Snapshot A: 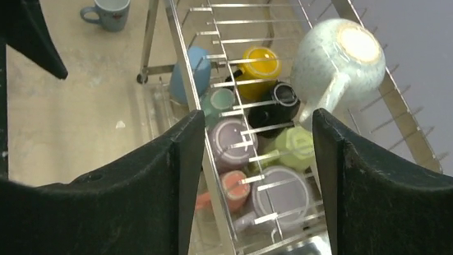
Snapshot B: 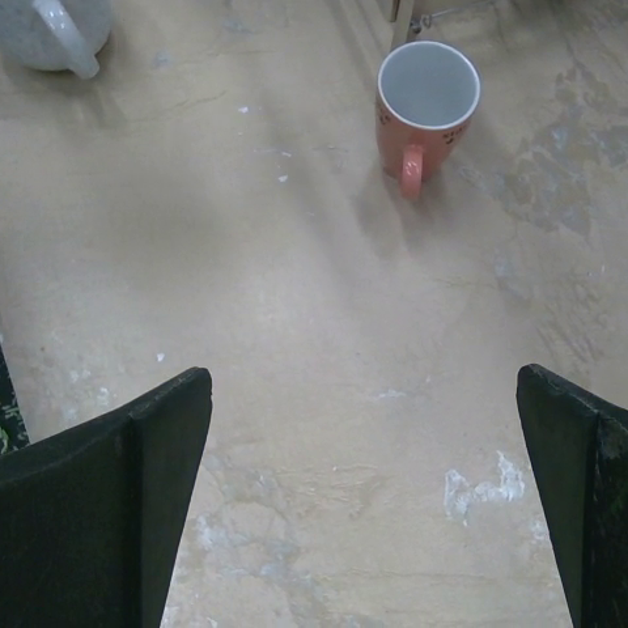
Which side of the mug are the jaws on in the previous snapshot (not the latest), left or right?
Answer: Left.
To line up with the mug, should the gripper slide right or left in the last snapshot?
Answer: Left.
